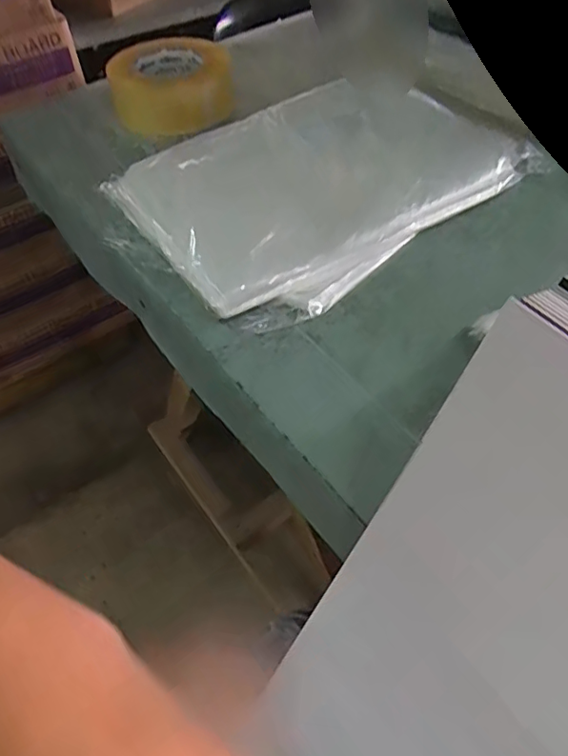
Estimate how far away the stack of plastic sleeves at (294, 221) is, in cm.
53.7
